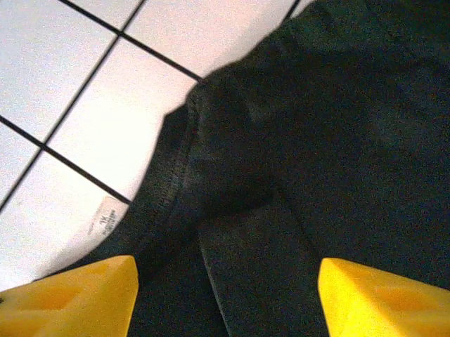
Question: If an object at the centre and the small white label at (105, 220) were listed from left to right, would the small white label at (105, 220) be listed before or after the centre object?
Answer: Before.

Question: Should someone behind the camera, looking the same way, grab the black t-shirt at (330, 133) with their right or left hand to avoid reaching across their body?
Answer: Right.

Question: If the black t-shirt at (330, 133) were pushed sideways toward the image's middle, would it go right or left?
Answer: Left.

